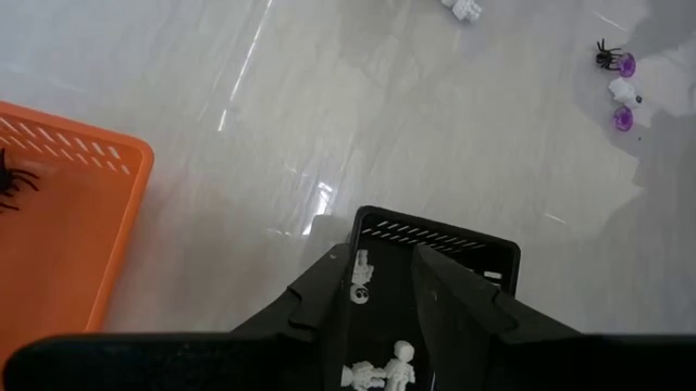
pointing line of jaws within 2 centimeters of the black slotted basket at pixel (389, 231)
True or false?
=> False
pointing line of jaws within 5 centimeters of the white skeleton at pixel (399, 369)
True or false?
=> False
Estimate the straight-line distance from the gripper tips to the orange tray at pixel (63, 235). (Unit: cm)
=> 18.2 centimeters
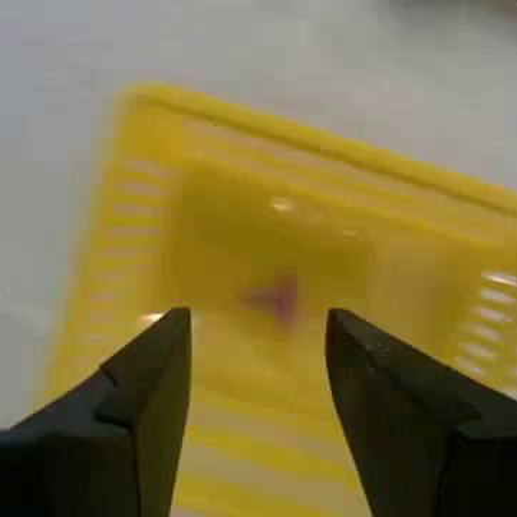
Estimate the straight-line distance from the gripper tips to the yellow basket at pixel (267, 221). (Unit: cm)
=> 8.0 centimeters
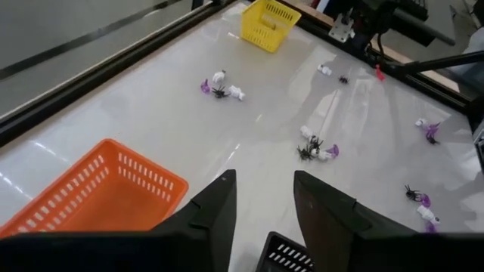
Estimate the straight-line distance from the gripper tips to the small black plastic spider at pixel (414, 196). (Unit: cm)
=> 44.2 centimeters
